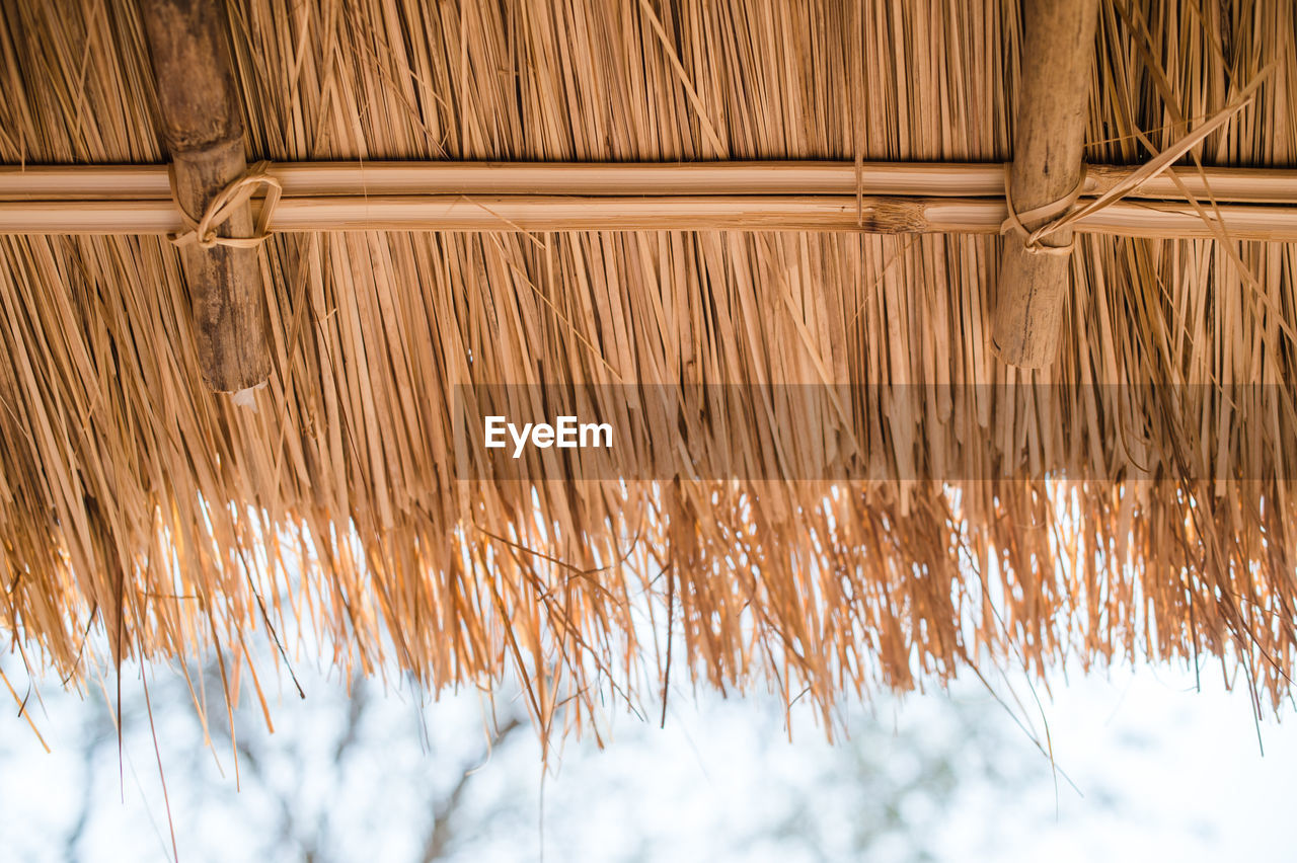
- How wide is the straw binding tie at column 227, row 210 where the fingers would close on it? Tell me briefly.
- Measured across, the straw binding tie at column 227, row 210 comes to 7.6 cm.
